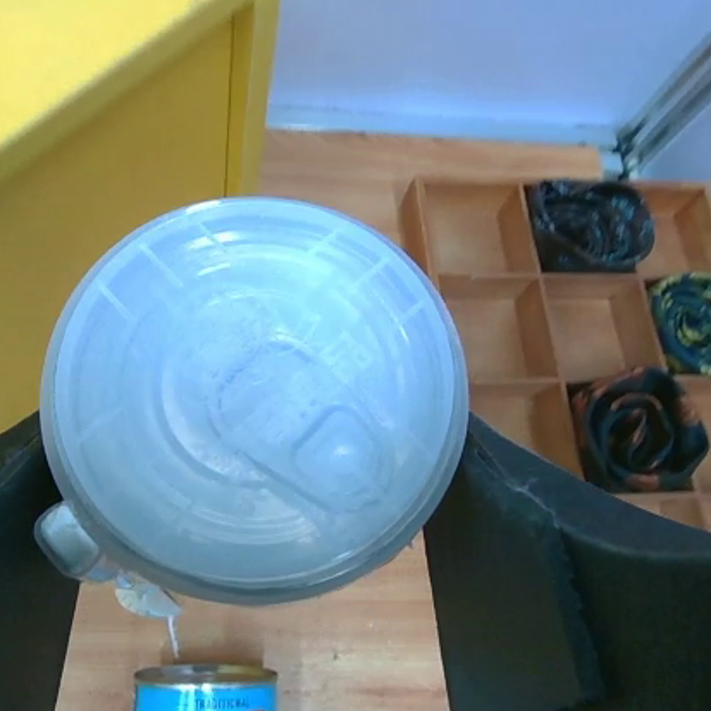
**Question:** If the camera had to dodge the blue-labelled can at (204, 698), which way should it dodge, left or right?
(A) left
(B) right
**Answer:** (B) right

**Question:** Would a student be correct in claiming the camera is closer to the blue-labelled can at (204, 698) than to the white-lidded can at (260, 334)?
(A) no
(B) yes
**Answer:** (A) no

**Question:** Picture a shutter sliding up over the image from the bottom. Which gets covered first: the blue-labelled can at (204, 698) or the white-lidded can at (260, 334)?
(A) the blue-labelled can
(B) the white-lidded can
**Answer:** (A) the blue-labelled can

